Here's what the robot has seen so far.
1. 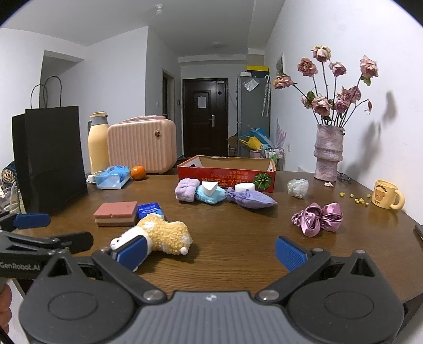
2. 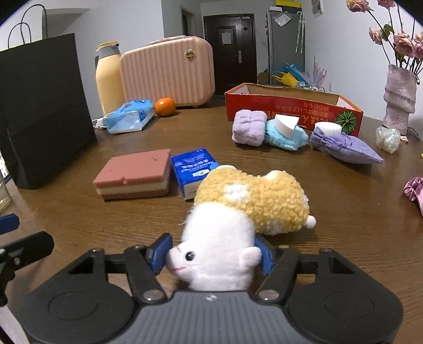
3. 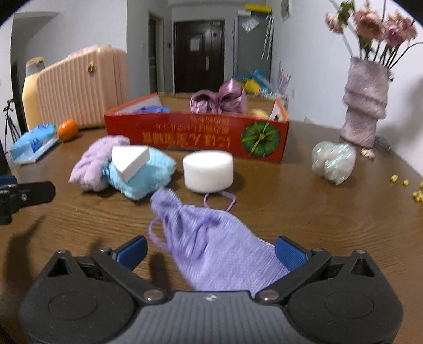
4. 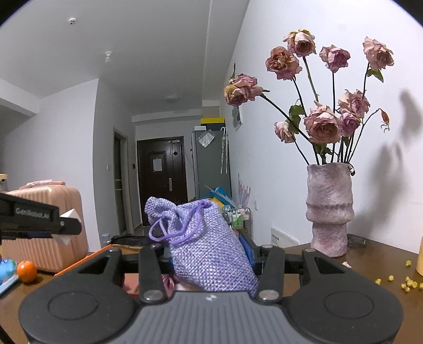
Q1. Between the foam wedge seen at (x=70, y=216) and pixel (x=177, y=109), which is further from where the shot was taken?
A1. pixel (x=177, y=109)

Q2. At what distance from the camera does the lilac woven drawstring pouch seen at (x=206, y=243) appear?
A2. around 10 cm

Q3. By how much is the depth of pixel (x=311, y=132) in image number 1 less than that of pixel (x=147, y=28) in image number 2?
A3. 59 cm

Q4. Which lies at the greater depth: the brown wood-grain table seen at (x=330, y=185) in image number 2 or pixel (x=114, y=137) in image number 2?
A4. pixel (x=114, y=137) in image number 2

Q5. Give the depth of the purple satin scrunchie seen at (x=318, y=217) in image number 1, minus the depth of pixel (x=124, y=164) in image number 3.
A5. 19 cm

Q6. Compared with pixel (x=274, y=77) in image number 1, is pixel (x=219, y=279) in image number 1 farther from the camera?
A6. no

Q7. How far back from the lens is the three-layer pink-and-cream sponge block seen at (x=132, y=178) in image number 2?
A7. around 22 cm

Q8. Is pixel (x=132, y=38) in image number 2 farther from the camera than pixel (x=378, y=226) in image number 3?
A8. yes

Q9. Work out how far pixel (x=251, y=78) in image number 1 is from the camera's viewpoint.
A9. around 285 cm

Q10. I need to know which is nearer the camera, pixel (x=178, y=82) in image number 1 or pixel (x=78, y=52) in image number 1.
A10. pixel (x=78, y=52) in image number 1

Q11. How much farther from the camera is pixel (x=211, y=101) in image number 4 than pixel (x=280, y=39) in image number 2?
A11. 144 cm

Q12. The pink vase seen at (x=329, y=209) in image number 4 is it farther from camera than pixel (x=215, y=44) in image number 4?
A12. no

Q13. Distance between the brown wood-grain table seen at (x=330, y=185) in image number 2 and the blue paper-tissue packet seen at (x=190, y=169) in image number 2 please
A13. around 19 cm

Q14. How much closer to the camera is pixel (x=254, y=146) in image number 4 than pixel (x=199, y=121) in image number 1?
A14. 311 cm

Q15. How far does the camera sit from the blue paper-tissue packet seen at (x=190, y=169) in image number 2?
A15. around 24 cm

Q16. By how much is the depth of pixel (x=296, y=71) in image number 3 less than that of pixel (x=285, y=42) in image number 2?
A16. 72 cm

